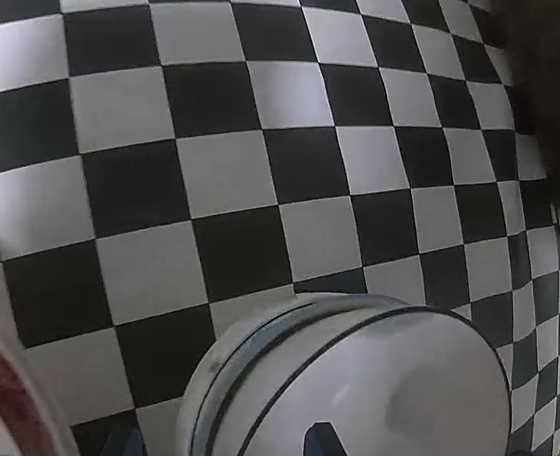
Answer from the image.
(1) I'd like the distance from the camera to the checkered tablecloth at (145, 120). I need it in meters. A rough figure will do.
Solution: 0.19 meters
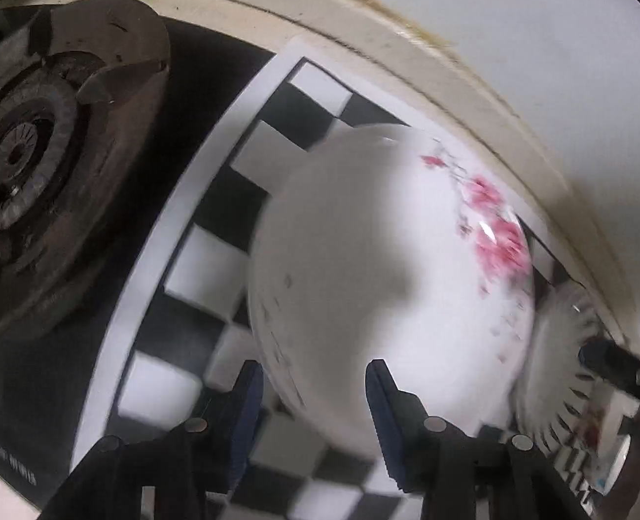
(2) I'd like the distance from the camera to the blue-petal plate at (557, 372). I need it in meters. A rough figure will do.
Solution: 0.28 meters
